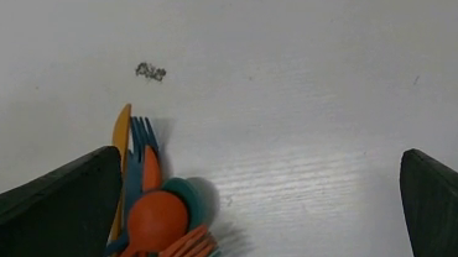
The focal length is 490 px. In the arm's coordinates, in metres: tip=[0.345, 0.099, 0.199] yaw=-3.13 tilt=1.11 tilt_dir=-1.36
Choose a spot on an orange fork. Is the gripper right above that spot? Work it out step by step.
Orange fork: at (190, 250)
Where the gripper would land: (375, 180)
Gap right in the picture ≈ -0.120 m
Gap up in the picture ≈ -0.046 m
Picture right, in the arm's axes = (cos(yaw), sin(yaw)) = (cos(-3.13), sin(-3.13)) = (-1.000, -0.012)
Picture up, in the arm's axes = (-sin(yaw), cos(yaw)) = (0.012, -1.000)
Move = gap right * picture right + gap up * picture up = -0.120 * (-1.000, -0.012) + (-0.046) * (0.012, -1.000) = (0.119, 0.047) m
New position = tip + move = (0.345, 0.099) + (0.119, 0.047) = (0.464, 0.146) m
Distance to move = sqrt(0.119^2 + 0.047^2) = 0.128 m
Lined up (within 0.02 m)? 0.128 >= 0.02, so no
